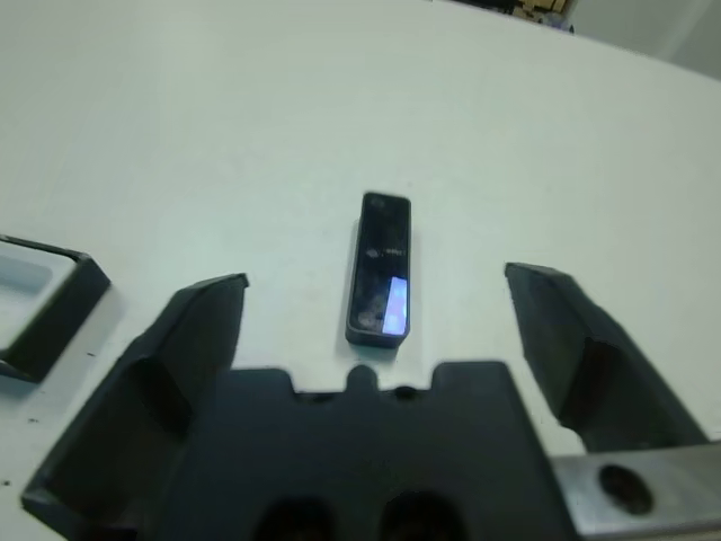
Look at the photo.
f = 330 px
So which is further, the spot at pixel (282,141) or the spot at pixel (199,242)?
the spot at pixel (282,141)
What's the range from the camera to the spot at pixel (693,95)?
approximately 0.406 m
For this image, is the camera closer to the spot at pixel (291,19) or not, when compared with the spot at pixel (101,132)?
no
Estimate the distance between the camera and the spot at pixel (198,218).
approximately 0.180 m
